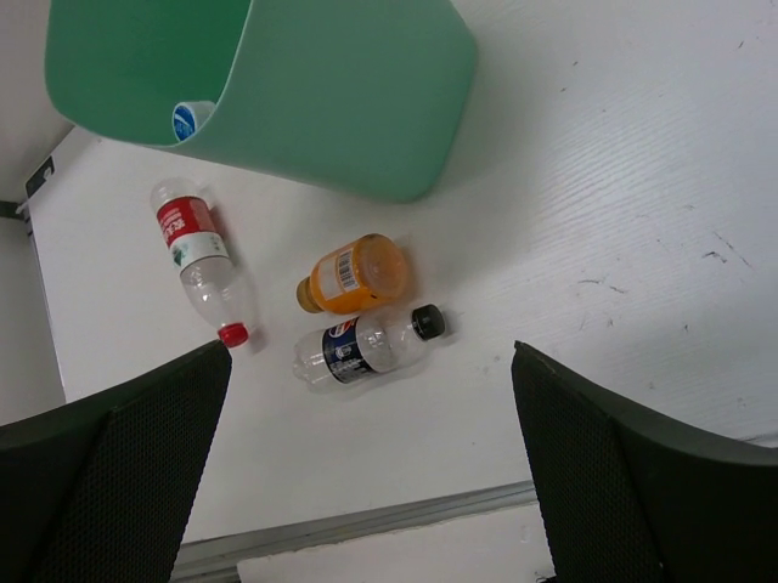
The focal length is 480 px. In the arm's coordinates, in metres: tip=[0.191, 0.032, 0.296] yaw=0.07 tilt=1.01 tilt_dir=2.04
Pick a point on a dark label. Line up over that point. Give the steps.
Dark label: pixel (342, 351)
Where the gripper would land: (565, 323)
Offset right in the image: about -0.187 m
Offset up in the image: about -0.029 m
Image right, in the arm's axes = (cos(yaw), sin(yaw)) = (cos(0.07), sin(0.07)) = (0.998, 0.070)
Image up, in the arm's axes = (-sin(yaw), cos(yaw)) = (-0.070, 0.998)
Move = offset right * image right + offset up * image up = -0.187 * (0.998, 0.070) + (-0.029) * (-0.070, 0.998) = (-0.185, -0.042) m
Target = tip + move = (0.191, 0.032) + (-0.185, -0.042) = (0.006, -0.010) m
Length of the move = sqrt((-0.185)^2 + (-0.042)^2) = 0.190 m
Lined up already (within 0.02 m)? 0.190 >= 0.02, so no
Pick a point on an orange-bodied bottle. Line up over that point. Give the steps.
Orange-bodied bottle: pixel (362, 276)
Where the gripper would land: (565, 323)
Offset right in the image: about -0.155 m
Offset up in the image: about 0.039 m
Image right, in the arm's axes = (cos(yaw), sin(yaw)) = (cos(0.07), sin(0.07)) = (0.998, 0.070)
Image up, in the arm's axes = (-sin(yaw), cos(yaw)) = (-0.070, 0.998)
Move = offset right * image right + offset up * image up = -0.155 * (0.998, 0.070) + 0.039 * (-0.070, 0.998) = (-0.157, 0.028) m
Target = tip + move = (0.191, 0.032) + (-0.157, 0.028) = (0.034, 0.060) m
Length of the move = sqrt((-0.157)^2 + 0.028^2) = 0.159 m
Lined up already (within 0.02 m)? 0.159 >= 0.02, so no
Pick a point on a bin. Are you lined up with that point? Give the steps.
Bin: pixel (336, 94)
Where the gripper would land: (565, 323)
Offset right in the image: about -0.095 m
Offset up in the image: about 0.143 m
Image right, in the arm's axes = (cos(yaw), sin(yaw)) = (cos(0.07), sin(0.07)) = (0.998, 0.070)
Image up, in the arm's axes = (-sin(yaw), cos(yaw)) = (-0.070, 0.998)
Move = offset right * image right + offset up * image up = -0.095 * (0.998, 0.070) + 0.143 * (-0.070, 0.998) = (-0.105, 0.136) m
Target = tip + move = (0.191, 0.032) + (-0.105, 0.136) = (0.086, 0.168) m
Length of the move = sqrt((-0.105)^2 + 0.136^2) = 0.172 m
Lined up (within 0.02 m)? 0.172 >= 0.02, so no
